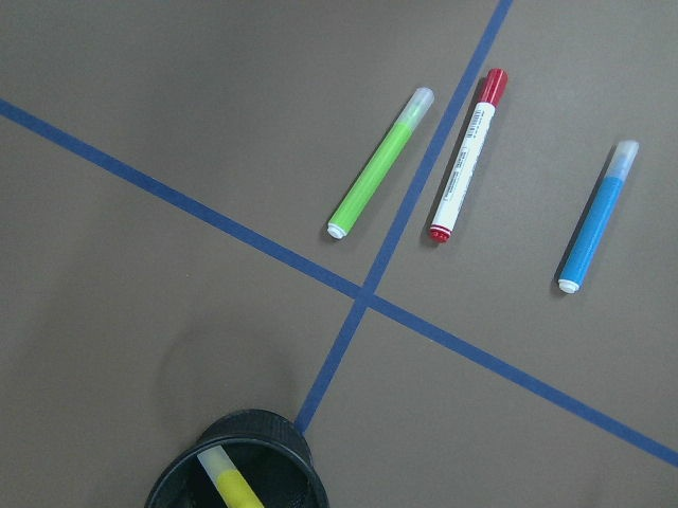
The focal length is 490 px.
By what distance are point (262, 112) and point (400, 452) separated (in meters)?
0.264

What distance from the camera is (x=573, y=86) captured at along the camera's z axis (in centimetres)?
40.1

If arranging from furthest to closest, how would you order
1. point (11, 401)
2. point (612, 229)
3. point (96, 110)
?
point (612, 229), point (96, 110), point (11, 401)

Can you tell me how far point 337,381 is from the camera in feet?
1.127

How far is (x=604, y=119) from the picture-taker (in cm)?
40.1

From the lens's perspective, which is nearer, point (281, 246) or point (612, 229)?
point (281, 246)

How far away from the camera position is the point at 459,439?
1.145ft

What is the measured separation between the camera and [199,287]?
0.340 meters

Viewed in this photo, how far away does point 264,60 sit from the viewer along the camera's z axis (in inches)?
14.54

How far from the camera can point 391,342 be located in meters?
0.352

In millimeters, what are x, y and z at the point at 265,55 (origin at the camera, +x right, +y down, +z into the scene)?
(-55, -151, 370)

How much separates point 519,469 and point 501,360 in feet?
0.254

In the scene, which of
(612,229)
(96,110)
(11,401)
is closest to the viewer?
(11,401)

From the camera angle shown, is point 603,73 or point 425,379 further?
point 603,73

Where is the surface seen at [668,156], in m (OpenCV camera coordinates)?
(0.273, -0.083, 0.404)

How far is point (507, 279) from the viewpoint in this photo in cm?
37.1

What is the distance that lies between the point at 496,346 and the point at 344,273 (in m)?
0.124

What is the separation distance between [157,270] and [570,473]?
1.078 feet

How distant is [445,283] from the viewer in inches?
14.33

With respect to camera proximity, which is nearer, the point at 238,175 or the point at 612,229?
the point at 238,175

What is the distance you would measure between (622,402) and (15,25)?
522mm

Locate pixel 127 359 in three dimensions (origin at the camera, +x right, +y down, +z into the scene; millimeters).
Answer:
(-141, 69, 328)

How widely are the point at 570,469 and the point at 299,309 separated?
22.9 cm
